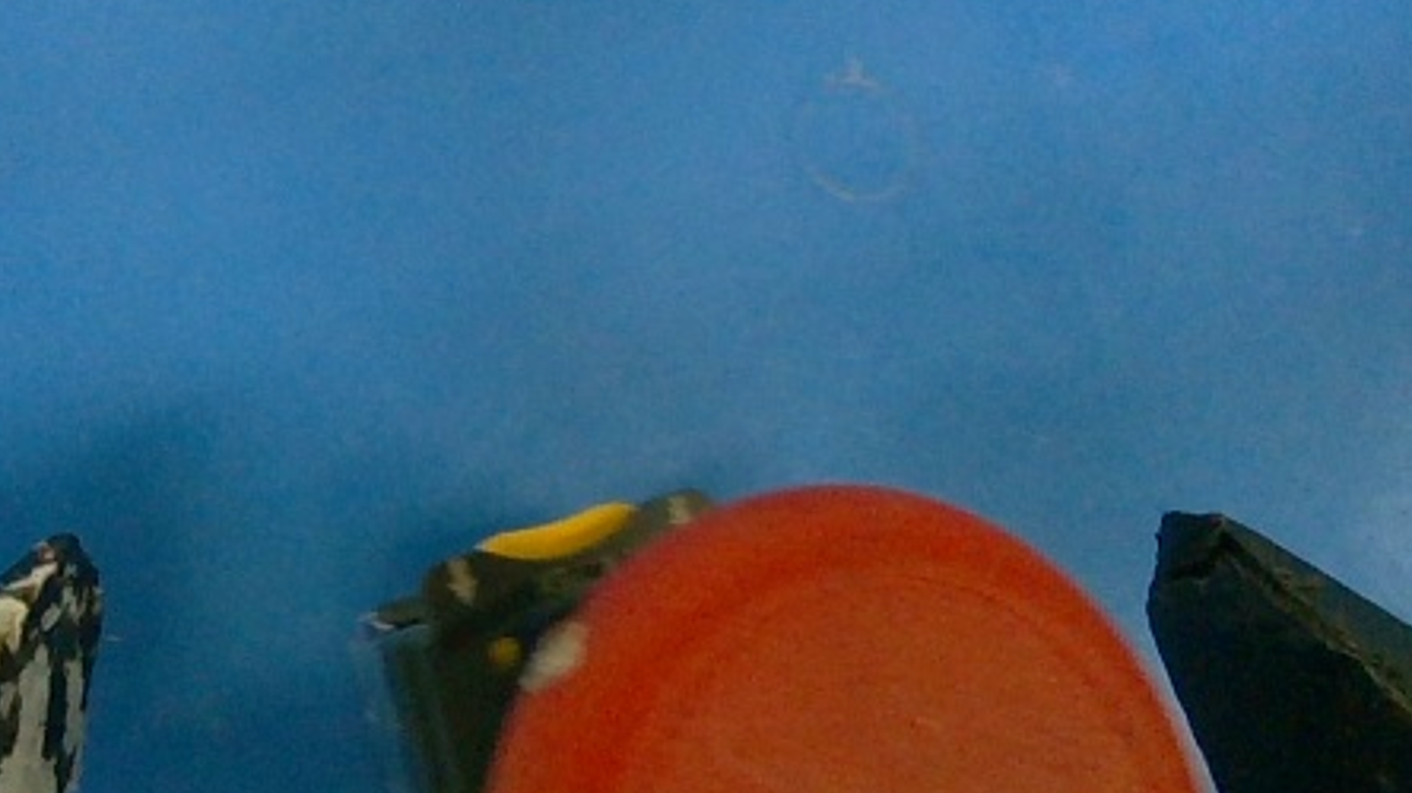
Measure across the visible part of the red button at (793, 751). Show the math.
Physical size ≈ 3.6 cm
Opposite edges: (499, 751), (1188, 751)
Apparent size = 1188 - 499 = 689 px
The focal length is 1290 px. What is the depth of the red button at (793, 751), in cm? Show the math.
Depth = focal length · physical size / apparent size = 1290 · 3.6 / 689 = 6.7 cm
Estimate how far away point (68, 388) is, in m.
0.13
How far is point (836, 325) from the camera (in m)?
0.15
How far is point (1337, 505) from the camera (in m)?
0.16
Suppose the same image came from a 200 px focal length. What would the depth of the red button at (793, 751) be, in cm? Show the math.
Depth = focal length · physical size / apparent size = 200 · 3.6 / 689 = 1.0 cm
